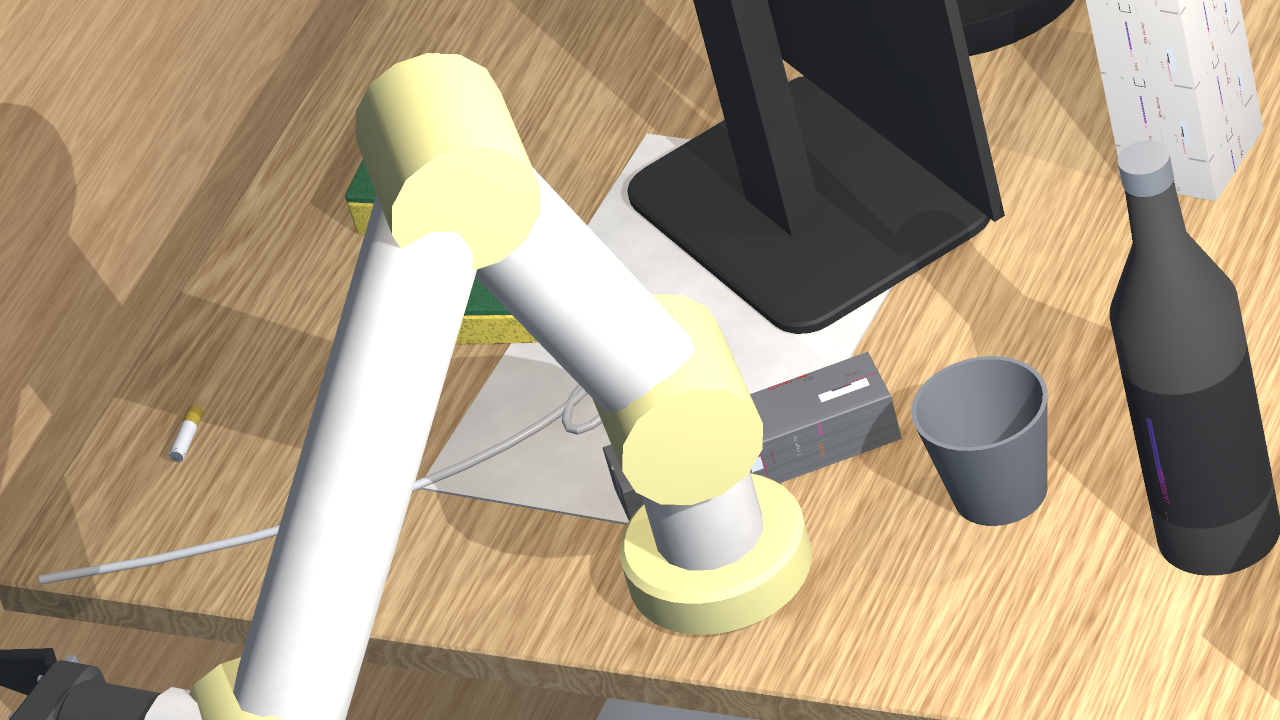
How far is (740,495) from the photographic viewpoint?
3.38 m

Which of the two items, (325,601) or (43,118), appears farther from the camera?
(43,118)

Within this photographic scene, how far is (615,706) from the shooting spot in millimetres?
4661

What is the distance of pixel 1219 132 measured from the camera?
3595mm

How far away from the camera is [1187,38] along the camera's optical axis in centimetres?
352.5

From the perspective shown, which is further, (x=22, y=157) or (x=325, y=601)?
(x=22, y=157)

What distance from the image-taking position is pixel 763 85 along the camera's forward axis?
358.0 centimetres

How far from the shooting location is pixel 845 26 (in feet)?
11.35

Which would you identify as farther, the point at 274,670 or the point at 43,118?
the point at 43,118

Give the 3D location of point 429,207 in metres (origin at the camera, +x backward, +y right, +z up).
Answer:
(-3.158, -0.119, 0.087)

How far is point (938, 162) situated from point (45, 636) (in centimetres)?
76.6

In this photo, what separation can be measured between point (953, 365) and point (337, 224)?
544 mm

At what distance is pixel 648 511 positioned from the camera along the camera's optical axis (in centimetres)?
339.7

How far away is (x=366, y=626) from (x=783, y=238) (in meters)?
0.58

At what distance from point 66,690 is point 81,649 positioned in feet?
1.99

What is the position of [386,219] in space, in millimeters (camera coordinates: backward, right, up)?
(-3174, -145, 80)

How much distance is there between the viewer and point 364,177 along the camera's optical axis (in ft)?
12.35

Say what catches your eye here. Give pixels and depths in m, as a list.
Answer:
- cup (987, 436): 3.461 m
- monitor (815, 166): 3.707 m
